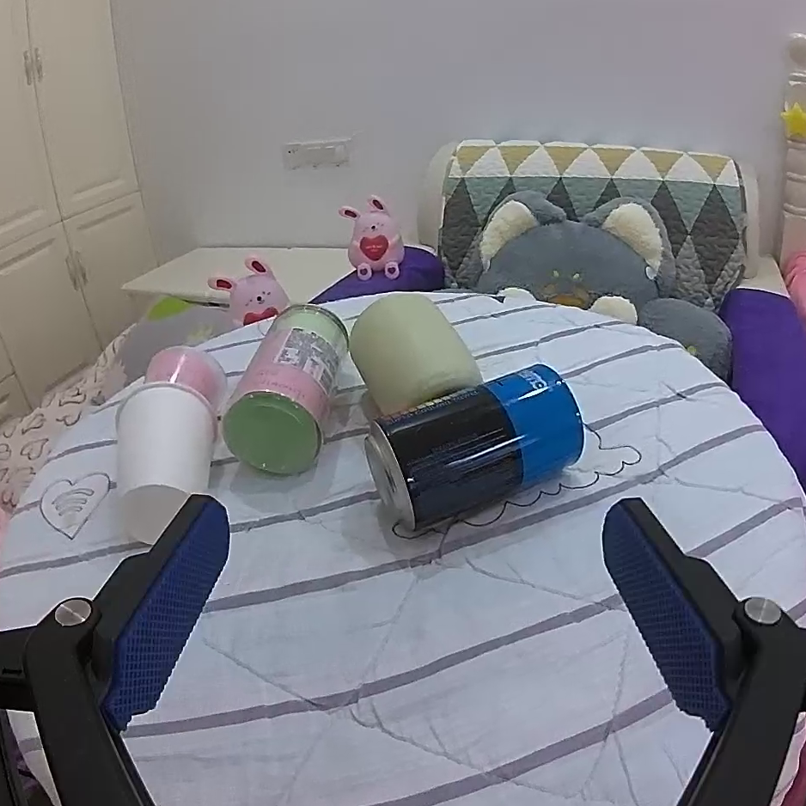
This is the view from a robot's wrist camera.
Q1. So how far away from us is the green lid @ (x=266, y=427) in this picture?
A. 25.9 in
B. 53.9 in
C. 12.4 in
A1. C

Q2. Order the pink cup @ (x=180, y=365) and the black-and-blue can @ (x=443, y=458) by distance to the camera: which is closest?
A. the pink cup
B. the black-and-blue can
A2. B

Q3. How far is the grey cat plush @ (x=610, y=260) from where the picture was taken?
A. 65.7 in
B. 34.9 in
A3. B

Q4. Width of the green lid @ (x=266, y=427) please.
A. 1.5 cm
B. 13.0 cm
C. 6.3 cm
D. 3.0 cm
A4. C

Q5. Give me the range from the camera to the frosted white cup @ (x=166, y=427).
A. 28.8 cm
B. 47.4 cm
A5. A

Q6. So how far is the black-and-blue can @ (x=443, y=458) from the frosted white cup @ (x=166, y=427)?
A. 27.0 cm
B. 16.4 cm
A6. B

